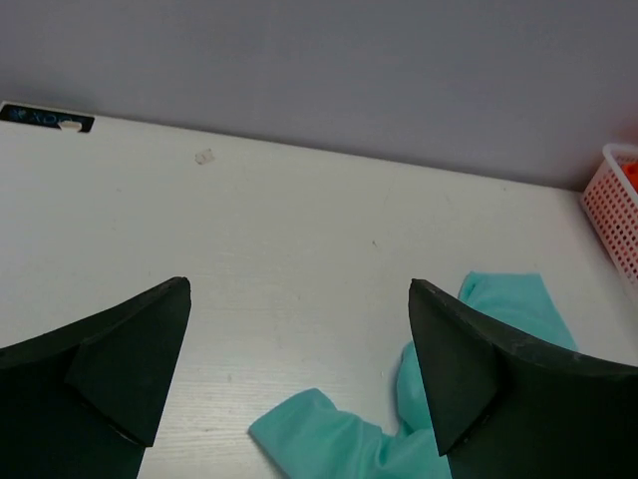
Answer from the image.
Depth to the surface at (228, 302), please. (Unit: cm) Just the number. 44.0
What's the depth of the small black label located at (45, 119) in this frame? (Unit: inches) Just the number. 20.4
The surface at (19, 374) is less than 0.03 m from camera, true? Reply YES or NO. NO
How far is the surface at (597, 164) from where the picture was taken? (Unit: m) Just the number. 0.682
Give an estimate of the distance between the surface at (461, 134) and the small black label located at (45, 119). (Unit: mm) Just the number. 598
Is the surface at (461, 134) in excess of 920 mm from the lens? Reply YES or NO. NO
